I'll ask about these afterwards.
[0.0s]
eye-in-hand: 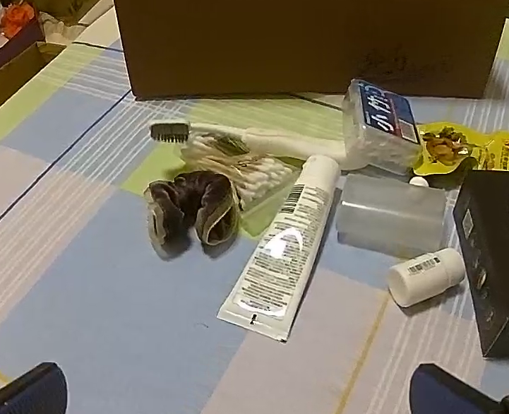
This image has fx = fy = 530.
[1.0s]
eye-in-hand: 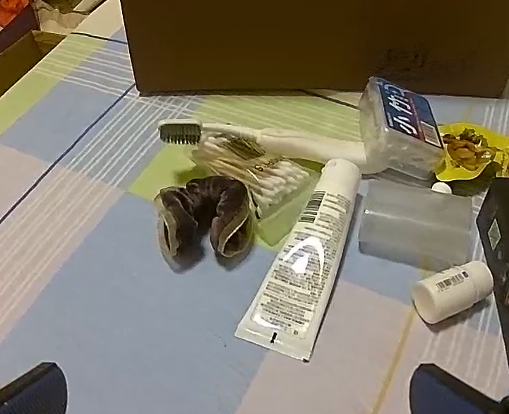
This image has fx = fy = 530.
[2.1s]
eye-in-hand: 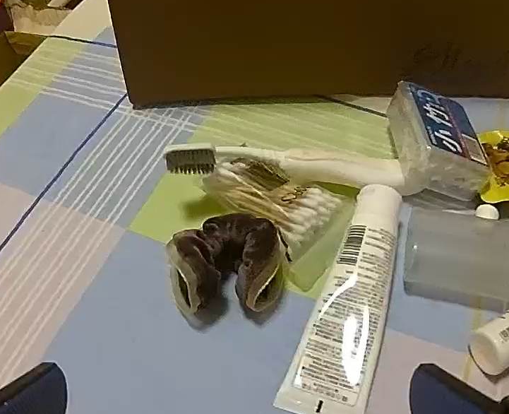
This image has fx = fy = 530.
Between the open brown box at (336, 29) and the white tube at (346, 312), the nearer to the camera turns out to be the white tube.
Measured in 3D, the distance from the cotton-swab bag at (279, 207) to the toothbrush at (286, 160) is 1.1 inches.
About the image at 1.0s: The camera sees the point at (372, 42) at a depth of 15.9 inches.
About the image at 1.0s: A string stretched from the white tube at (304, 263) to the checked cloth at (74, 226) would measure 6.3 inches.
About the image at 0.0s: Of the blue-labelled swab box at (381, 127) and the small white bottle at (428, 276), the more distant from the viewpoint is the blue-labelled swab box.
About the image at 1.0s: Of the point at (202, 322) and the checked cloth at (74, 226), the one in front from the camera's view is the point at (202, 322).
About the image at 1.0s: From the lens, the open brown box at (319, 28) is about 15.5 inches away.
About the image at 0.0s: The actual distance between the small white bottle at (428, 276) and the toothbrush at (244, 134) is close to 6.6 inches.
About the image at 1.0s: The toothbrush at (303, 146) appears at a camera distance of 14.3 inches.
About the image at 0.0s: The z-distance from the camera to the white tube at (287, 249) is 13.1 inches.
